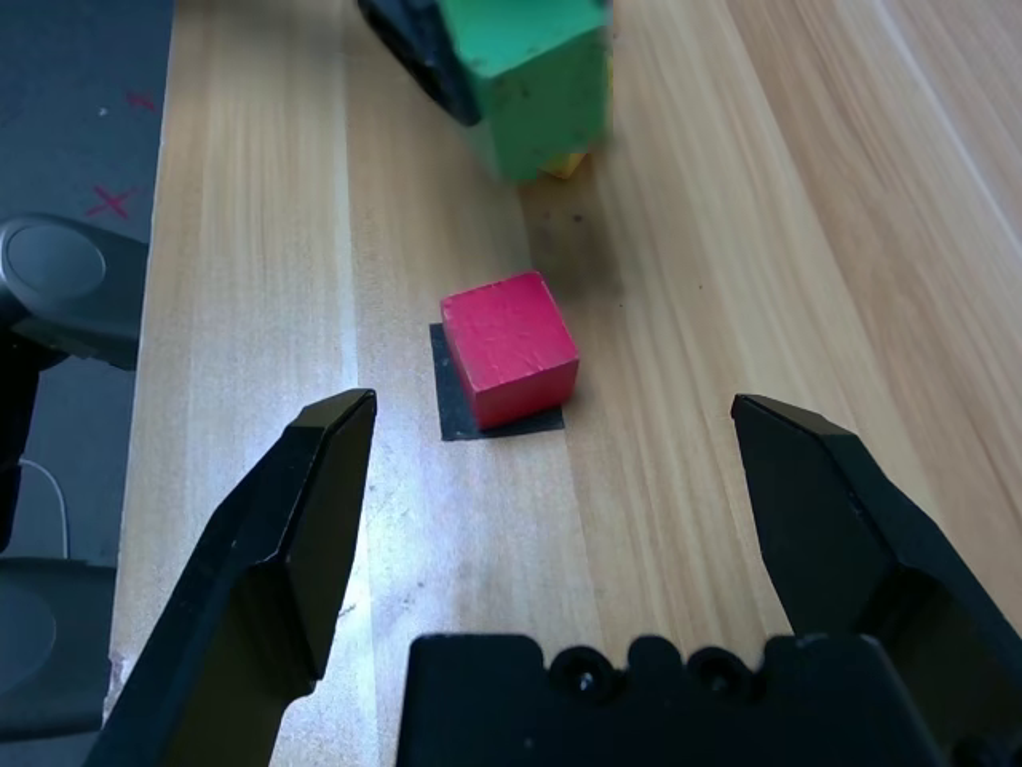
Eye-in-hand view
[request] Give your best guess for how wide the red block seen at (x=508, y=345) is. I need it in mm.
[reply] 42 mm
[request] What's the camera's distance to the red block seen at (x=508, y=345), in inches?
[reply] 8.8 in
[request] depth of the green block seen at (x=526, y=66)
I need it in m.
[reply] 0.167 m
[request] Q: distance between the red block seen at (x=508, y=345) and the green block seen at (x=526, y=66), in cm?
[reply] 9.1 cm
